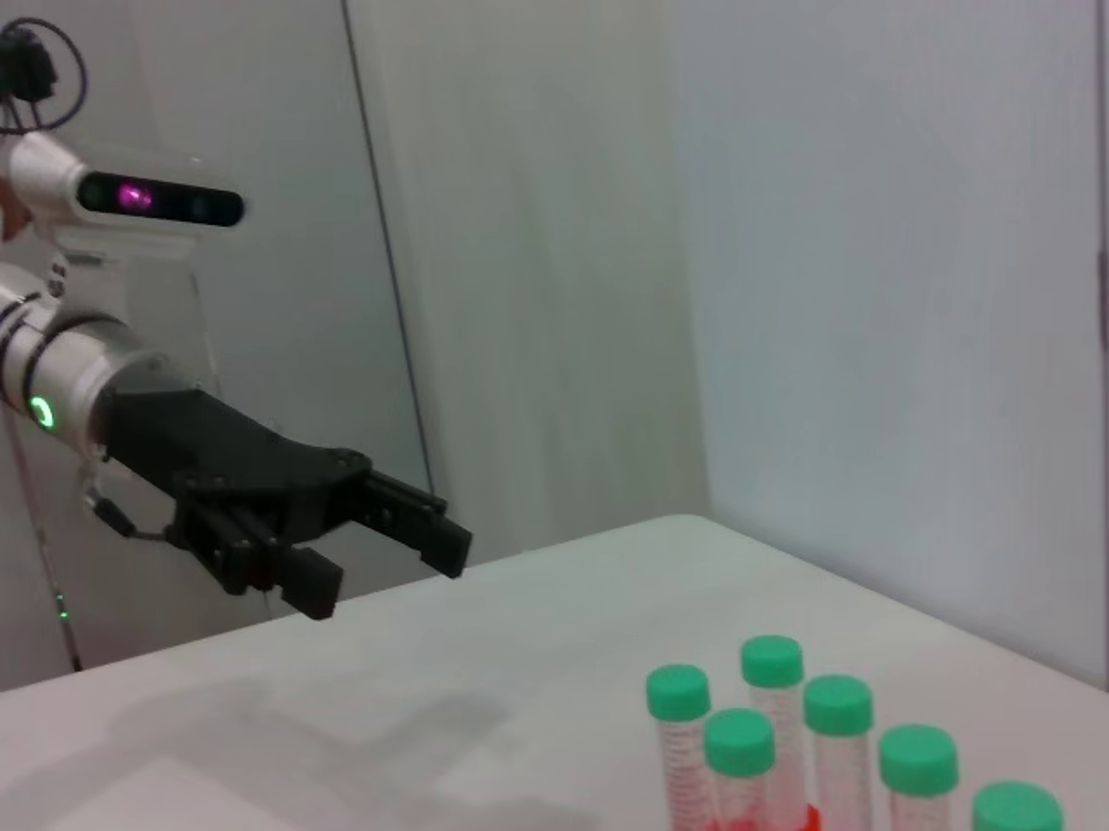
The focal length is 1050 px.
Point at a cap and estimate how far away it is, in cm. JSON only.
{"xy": [919, 760], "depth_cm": 27.6}
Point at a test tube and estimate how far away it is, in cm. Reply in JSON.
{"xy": [680, 705], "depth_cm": 32.7}
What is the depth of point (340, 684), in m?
0.673
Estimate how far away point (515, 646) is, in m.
0.700
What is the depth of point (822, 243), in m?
0.676
